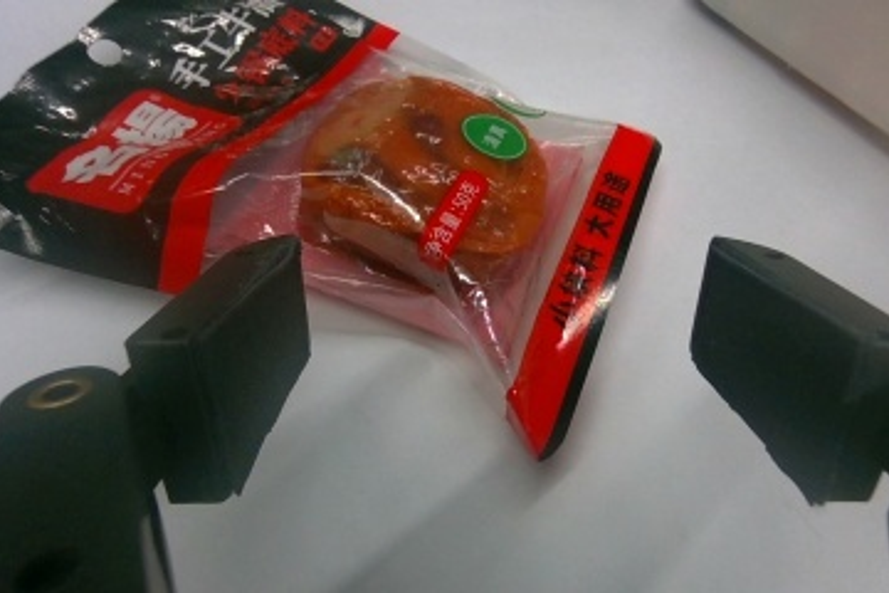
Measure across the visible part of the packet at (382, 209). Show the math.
Actual size ≈ 15.2 cm
Opposite edges: (30, 71), (609, 298)
Size in the image = √((609 − 30)² + (298 − 71)²) = 622 px
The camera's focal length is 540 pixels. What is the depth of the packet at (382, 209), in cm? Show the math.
Distance = focal length × actual size ÷ size in the image = 540 × 15.2 ÷ 622 = 13.2 cm
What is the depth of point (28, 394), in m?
0.061
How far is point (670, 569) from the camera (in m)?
0.107
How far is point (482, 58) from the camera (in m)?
0.183
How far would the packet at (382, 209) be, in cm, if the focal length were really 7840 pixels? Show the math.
Distance = focal length × actual size ÷ size in the image = 7840 × 15.2 ÷ 622 = 191.6 cm
